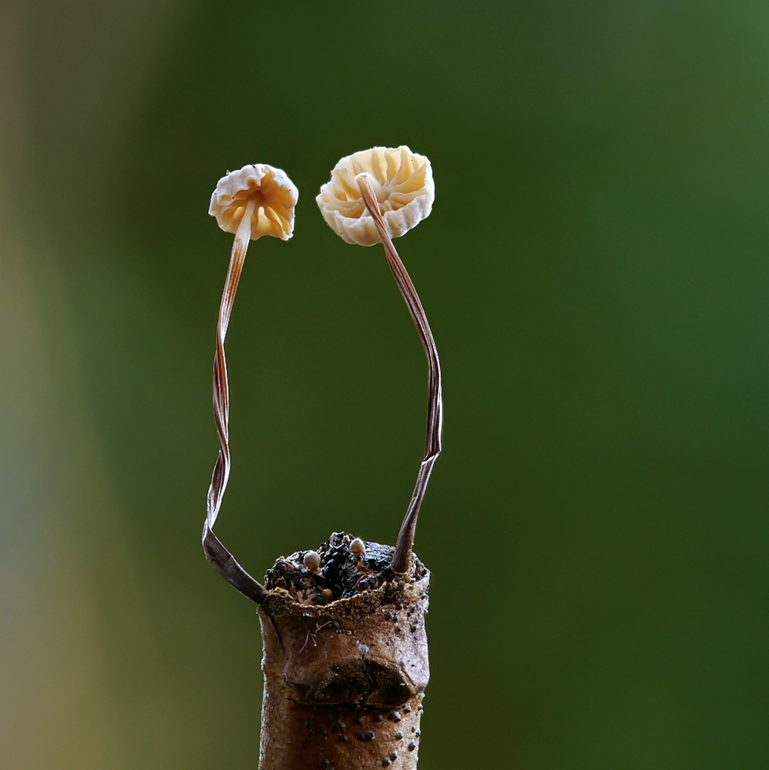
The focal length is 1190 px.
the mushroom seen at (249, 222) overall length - 2.1 cm
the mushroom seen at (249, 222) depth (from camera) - 6.3 cm
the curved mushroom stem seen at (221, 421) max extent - 1.8 cm
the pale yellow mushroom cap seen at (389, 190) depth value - 6.4 cm
